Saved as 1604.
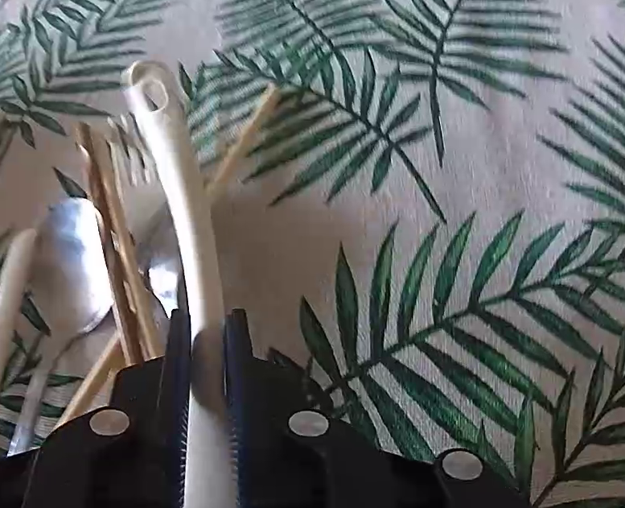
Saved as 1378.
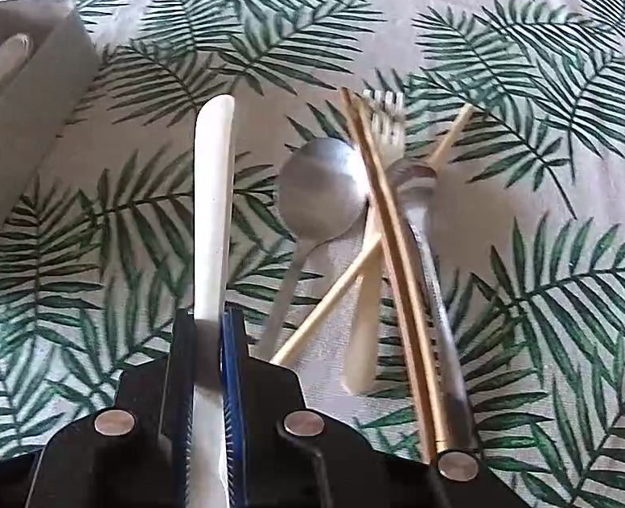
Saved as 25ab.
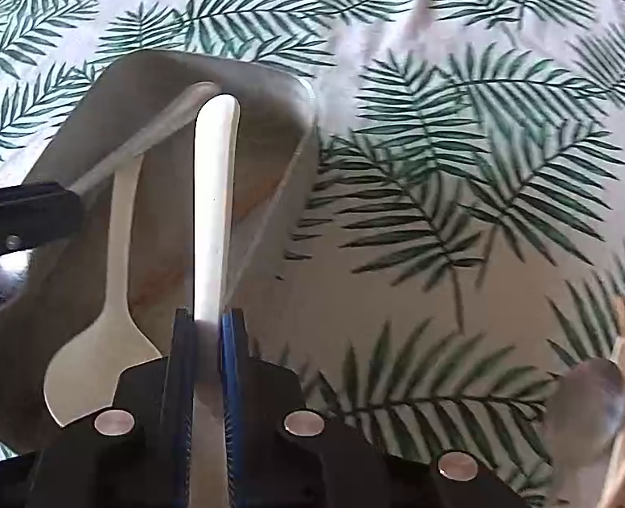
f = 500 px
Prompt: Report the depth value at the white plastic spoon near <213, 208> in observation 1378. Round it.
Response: roughly 13 centimetres

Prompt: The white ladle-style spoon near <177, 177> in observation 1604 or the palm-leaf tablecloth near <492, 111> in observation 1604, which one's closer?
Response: the white ladle-style spoon

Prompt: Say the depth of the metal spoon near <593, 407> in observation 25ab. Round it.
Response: roughly 20 centimetres

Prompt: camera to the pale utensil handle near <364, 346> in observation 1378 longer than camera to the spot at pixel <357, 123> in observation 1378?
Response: no

